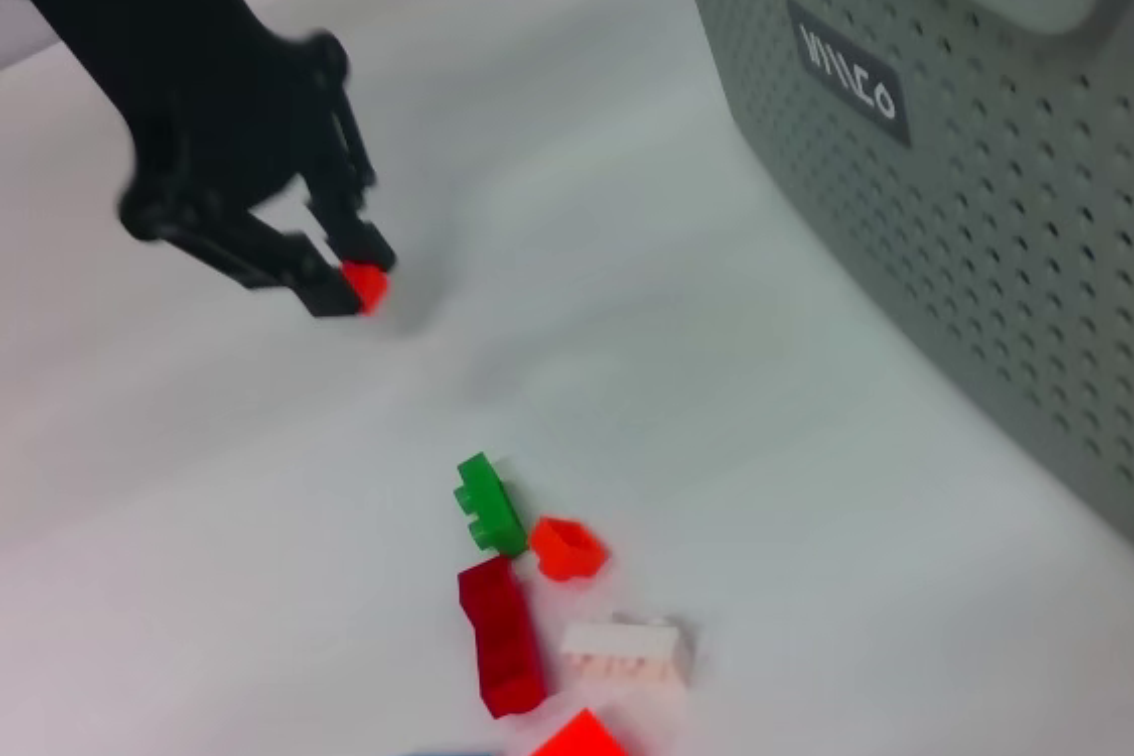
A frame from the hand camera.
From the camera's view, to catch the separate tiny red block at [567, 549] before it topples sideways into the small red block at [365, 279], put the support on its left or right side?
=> Left
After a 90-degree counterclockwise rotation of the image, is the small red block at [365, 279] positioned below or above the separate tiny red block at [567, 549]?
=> Below
